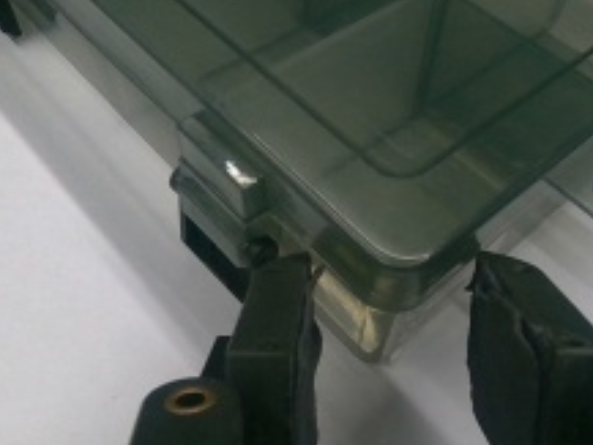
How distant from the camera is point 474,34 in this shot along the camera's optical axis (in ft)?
0.405

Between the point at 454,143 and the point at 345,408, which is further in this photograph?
the point at 345,408

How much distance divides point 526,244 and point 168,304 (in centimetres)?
8.7

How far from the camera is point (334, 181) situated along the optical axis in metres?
0.095

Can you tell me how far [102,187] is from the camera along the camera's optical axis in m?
0.154

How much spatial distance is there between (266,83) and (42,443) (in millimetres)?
81

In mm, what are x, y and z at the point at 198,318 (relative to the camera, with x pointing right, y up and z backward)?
(-21, -21, -132)

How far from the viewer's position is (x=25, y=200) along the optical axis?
0.495 ft

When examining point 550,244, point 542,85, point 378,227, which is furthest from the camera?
point 550,244

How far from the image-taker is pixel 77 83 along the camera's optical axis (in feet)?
0.573

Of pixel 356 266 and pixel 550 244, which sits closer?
pixel 356 266

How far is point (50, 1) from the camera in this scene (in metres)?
0.144

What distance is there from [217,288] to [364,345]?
0.040m

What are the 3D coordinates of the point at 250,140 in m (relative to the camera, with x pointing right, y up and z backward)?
(-0.007, 0.013, -0.101)

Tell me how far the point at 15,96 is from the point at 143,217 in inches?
2.25

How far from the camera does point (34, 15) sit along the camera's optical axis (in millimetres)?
171

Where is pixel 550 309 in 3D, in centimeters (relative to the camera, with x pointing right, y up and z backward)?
(3.3, -1.1, -7.4)

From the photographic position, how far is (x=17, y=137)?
163mm

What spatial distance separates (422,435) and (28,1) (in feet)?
0.482

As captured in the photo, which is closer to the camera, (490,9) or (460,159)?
(460,159)

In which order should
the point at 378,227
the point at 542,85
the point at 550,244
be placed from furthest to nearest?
the point at 550,244
the point at 542,85
the point at 378,227

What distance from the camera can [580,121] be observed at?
0.105 m

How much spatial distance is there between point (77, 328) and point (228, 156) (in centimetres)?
5.6
